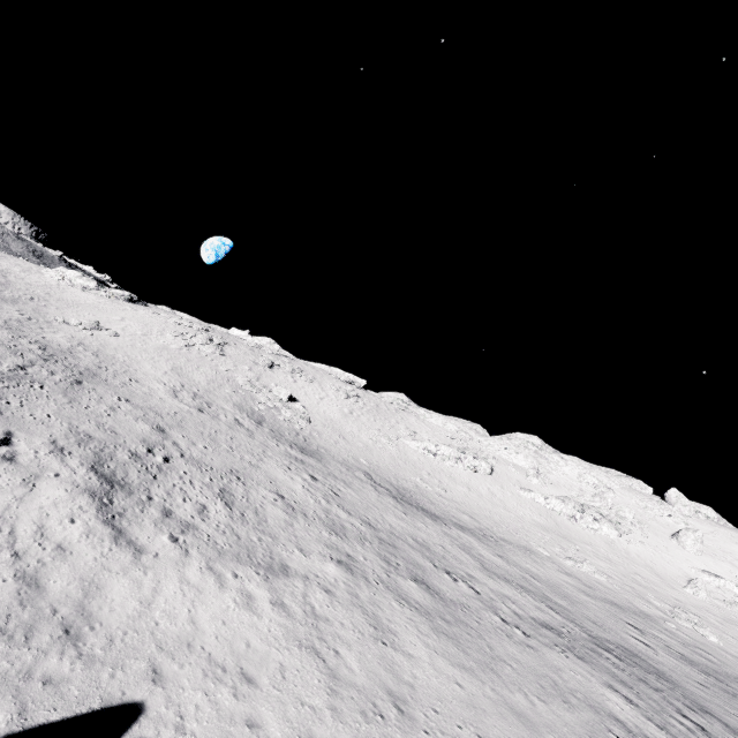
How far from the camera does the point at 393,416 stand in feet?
189

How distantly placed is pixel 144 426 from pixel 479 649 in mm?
20041

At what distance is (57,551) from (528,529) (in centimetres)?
3988

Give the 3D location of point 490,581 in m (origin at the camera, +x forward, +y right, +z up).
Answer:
(20.86, 6.88, -12.03)

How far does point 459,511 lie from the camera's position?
36781mm

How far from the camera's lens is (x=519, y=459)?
58688 mm

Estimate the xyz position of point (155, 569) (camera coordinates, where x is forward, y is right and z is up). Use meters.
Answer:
(11.53, -6.68, -6.25)

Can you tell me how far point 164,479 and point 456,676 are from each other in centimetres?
1401

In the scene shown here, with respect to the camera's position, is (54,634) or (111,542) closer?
(54,634)

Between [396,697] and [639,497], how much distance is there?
60.6m

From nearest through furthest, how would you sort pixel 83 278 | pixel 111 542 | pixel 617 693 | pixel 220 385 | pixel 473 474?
1. pixel 111 542
2. pixel 617 693
3. pixel 220 385
4. pixel 473 474
5. pixel 83 278

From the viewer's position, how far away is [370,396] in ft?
203

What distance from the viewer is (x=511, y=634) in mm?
15469

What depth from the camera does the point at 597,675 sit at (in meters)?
14.9

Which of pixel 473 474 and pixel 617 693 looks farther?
pixel 473 474

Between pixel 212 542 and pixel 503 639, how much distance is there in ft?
39.9

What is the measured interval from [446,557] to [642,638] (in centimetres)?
1407

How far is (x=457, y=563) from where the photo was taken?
21.6 m

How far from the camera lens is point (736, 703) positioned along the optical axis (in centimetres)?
1848

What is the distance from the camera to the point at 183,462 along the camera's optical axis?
62.9 feet

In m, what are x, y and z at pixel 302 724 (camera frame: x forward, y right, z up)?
(8.38, -1.50, -8.07)

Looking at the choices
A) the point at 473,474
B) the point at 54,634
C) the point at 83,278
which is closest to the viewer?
the point at 54,634

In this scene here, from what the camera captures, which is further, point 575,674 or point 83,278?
point 83,278
